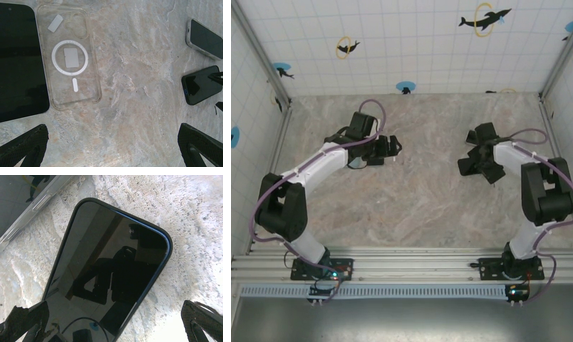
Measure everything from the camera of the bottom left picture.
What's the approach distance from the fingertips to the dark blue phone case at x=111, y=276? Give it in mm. 15 mm
